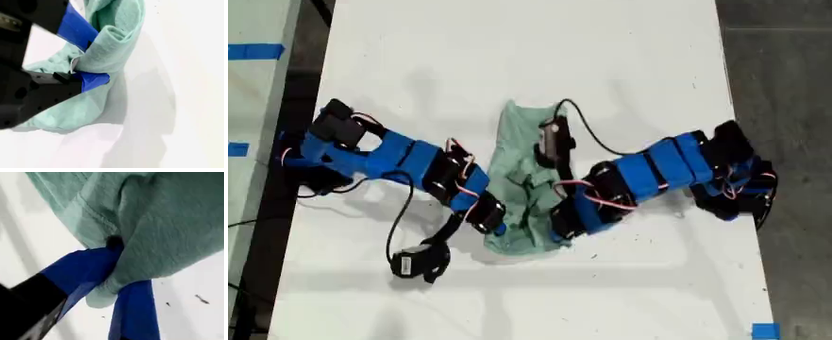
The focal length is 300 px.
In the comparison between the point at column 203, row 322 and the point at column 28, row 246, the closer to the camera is the point at column 203, row 322.
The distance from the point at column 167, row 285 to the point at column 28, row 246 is 161 millimetres.
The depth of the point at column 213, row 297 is 221 millimetres.
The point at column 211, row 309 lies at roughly 228 millimetres from the camera.
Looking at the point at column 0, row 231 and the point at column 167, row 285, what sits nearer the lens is the point at column 167, row 285.
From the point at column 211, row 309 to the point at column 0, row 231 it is 236 millimetres.
